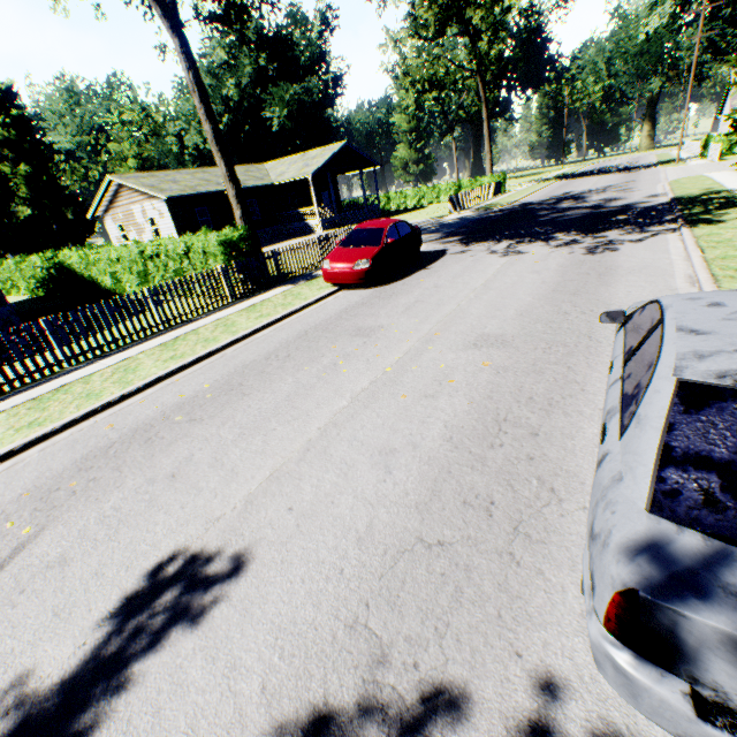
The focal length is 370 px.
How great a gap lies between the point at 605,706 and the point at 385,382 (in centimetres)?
423

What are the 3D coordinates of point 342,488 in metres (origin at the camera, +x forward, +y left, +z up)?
(3.88, 0.27, -1.27)

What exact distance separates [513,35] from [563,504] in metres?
98.7

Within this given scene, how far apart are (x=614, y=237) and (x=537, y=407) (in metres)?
10.7

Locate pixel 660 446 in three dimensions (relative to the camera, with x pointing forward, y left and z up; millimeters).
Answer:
(1915, -1517, -404)

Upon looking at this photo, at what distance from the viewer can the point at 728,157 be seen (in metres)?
32.0

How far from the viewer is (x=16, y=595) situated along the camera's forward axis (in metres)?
3.35

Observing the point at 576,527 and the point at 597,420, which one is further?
the point at 597,420

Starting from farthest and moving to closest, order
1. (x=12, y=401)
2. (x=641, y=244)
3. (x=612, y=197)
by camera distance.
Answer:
1. (x=612, y=197)
2. (x=641, y=244)
3. (x=12, y=401)

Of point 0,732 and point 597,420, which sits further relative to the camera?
point 597,420

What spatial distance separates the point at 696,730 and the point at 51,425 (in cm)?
818

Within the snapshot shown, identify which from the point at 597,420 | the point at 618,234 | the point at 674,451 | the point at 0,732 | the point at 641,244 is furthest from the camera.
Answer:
the point at 618,234

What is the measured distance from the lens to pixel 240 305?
38.8 feet

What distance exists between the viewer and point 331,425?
498 cm

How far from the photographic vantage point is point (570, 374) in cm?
513

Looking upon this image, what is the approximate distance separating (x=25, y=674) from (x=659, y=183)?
105ft

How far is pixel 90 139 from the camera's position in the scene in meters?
65.9

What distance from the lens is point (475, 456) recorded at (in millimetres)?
3984

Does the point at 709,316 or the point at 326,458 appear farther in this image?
the point at 326,458

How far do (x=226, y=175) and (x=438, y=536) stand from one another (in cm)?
1527

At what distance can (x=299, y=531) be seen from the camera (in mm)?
3473

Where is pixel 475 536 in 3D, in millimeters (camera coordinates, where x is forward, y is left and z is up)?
(3127, -904, -1422)

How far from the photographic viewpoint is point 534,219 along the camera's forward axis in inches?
723
